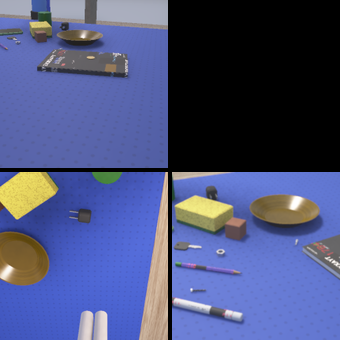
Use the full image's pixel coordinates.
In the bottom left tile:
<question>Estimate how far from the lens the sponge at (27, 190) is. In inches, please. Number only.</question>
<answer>16.4</answer>
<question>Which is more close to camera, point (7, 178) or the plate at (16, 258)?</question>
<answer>point (7, 178)</answer>
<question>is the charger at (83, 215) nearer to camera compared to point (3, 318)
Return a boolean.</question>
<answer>True</answer>
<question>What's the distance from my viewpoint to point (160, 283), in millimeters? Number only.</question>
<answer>1437</answer>
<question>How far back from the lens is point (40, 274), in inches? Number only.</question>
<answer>21.2</answer>
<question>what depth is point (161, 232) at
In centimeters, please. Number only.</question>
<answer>124.7</answer>
